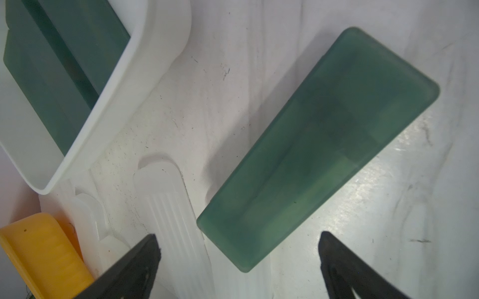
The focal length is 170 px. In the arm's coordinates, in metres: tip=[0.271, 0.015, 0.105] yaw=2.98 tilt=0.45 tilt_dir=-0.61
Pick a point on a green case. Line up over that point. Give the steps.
Green case: at (363, 94)
Where the gripper would land: (263, 191)
Gap right in the picture ~ 0.060 m
Gap up in the picture ~ 0.077 m
Picture right, in the arm's axes = (cos(yaw), sin(yaw)) = (cos(2.98), sin(2.98)) = (-0.987, 0.161)
Picture up, in the arm's axes = (-sin(yaw), cos(yaw)) = (-0.161, -0.987)
Move = gap right * picture right + gap up * picture up = 0.060 * (-0.987, 0.161) + 0.077 * (-0.161, -0.987) = (-0.072, -0.066) m
New position = tip + move = (0.271, 0.015) + (-0.072, -0.066) = (0.199, -0.051) m
Distance to move = sqrt((-0.072)**2 + (-0.066)**2) = 0.098 m
Lined up already (within 0.02 m)? 0.098 >= 0.02, so no
